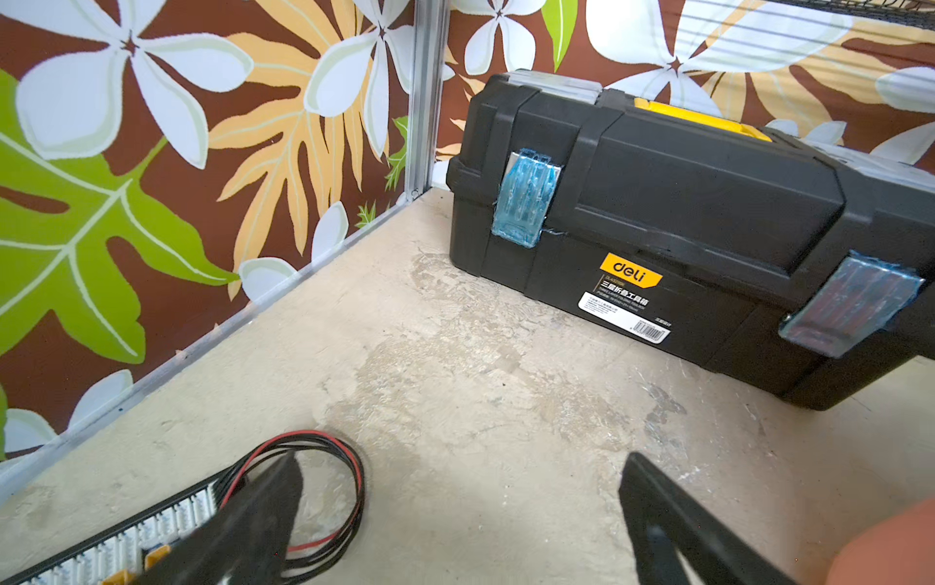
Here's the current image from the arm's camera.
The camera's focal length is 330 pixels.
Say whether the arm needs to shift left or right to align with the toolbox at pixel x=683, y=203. Right
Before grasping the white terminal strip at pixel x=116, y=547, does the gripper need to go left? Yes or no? Yes
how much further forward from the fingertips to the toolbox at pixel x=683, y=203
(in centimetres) 19.4 centimetres
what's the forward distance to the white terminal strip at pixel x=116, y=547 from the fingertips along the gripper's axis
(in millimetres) 22 millimetres
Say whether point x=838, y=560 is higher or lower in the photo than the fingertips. Lower
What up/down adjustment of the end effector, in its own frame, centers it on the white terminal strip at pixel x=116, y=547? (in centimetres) Down by 8.0 centimetres
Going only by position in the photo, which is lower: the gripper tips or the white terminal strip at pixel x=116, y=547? The white terminal strip at pixel x=116, y=547
